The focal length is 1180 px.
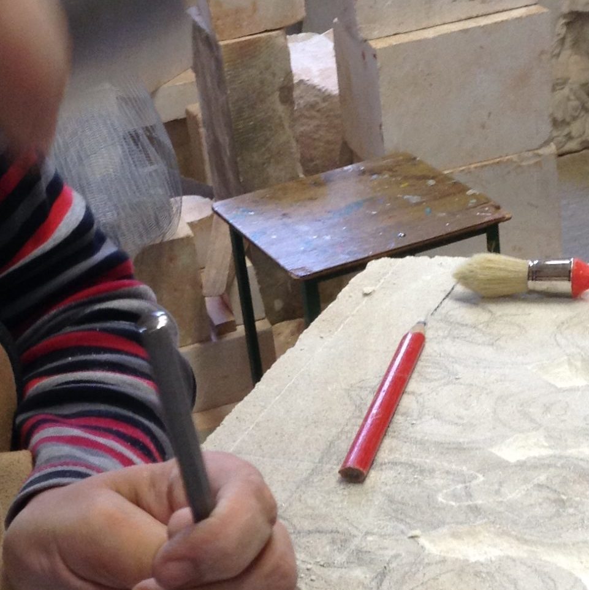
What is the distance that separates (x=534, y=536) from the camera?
97 cm

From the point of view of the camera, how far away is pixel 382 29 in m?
2.92

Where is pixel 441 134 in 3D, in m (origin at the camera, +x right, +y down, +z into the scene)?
(0.37, -0.40, 3.00)

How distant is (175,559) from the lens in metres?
0.65

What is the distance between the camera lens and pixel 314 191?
2619mm

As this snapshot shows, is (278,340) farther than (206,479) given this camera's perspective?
Yes

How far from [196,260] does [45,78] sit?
239 centimetres

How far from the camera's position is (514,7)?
302cm

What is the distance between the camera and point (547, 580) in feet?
3.02

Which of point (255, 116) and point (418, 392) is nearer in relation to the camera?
point (418, 392)

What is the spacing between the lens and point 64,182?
1037 millimetres

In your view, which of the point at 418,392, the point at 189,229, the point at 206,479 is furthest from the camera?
the point at 189,229

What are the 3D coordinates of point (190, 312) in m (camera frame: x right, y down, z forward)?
(-0.25, 0.04, 2.84)

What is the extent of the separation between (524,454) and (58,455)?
1.44 ft

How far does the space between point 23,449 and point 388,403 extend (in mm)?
374

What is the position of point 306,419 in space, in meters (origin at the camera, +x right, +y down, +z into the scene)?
(0.01, 0.12, 1.17)

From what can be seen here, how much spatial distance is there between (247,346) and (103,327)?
5.76ft

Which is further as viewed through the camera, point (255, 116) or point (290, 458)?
point (255, 116)

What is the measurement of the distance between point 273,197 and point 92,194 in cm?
41

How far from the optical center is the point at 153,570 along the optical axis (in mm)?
675

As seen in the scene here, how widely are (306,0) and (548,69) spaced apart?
10.3 feet

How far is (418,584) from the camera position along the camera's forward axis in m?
0.94

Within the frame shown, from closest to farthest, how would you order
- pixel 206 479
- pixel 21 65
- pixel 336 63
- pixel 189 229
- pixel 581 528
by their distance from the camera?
pixel 21 65 < pixel 206 479 < pixel 581 528 < pixel 189 229 < pixel 336 63
